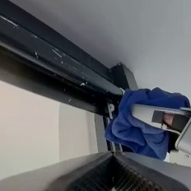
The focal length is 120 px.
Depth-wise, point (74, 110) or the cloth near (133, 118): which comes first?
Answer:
The cloth near (133, 118).
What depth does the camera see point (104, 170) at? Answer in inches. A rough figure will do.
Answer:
4 inches.
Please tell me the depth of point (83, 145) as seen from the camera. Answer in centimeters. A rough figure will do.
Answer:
27 centimeters.
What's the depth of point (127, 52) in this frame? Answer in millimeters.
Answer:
318 millimeters.
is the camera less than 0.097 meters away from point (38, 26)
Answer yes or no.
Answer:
No.
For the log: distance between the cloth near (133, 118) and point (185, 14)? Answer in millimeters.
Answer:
273 millimeters.
